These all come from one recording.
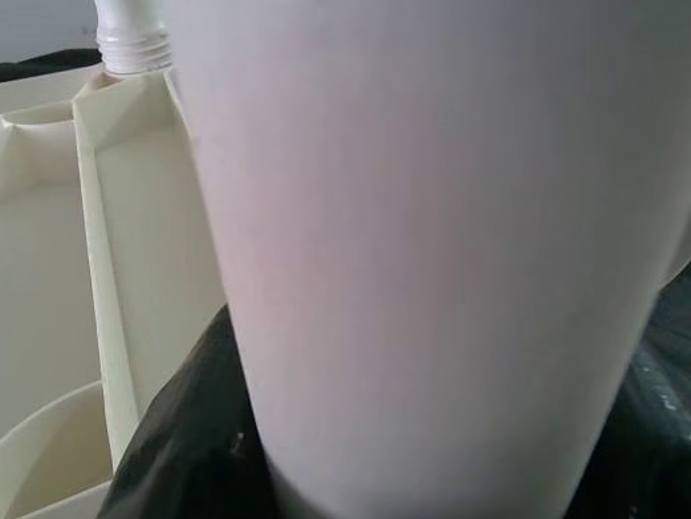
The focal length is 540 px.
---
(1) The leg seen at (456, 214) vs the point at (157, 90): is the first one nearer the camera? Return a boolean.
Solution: True
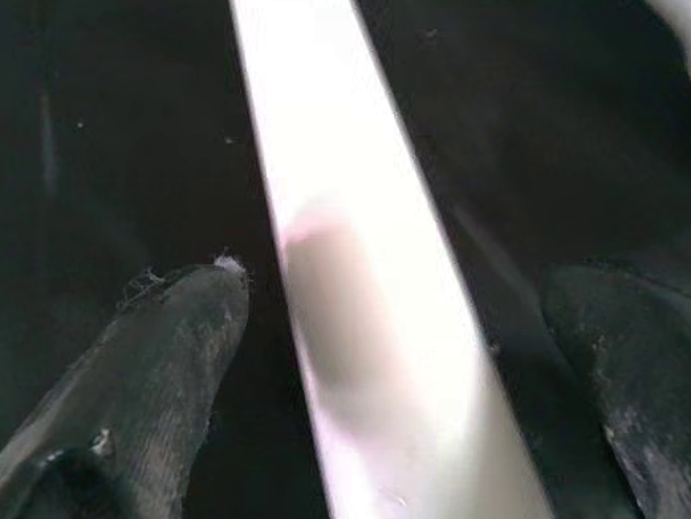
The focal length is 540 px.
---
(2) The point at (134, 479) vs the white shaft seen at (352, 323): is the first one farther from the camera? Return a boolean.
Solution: False
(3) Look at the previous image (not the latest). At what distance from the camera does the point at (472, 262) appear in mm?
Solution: 48
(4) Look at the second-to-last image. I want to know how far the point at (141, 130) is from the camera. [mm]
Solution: 276
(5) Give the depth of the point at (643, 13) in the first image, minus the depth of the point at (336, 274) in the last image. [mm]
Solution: -75
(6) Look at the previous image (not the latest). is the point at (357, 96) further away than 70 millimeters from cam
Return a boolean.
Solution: False
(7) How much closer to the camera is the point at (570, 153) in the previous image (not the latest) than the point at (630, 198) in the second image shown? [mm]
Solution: 72
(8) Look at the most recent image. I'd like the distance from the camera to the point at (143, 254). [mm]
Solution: 125
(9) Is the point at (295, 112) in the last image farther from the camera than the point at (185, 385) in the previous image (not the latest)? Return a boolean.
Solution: True
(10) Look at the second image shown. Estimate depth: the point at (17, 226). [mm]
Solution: 134
